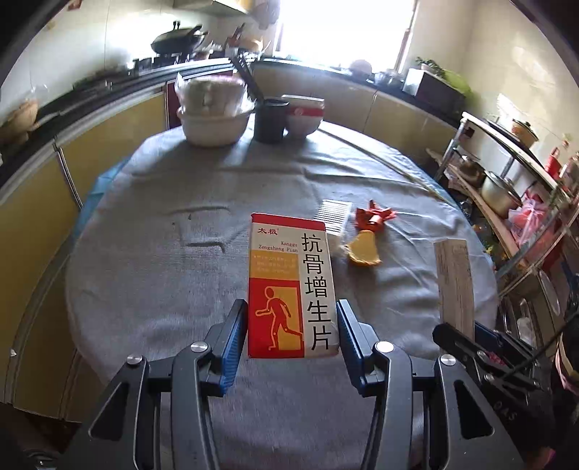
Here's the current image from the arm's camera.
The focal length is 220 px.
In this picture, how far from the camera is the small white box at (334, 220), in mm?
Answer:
272 mm from the camera.
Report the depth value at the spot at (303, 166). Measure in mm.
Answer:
About 436 mm.
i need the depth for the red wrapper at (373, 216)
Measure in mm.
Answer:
About 335 mm from the camera.
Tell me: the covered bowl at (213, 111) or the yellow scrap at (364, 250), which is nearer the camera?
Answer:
The closer one is the yellow scrap.
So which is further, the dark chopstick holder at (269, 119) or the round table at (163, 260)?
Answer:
The dark chopstick holder is the more distant one.
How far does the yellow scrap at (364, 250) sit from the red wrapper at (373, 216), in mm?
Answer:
About 81 mm.
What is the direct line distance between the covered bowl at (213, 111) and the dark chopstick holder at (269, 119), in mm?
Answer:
Close to 136 mm.
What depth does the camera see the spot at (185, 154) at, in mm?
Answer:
I'd say 410 mm.
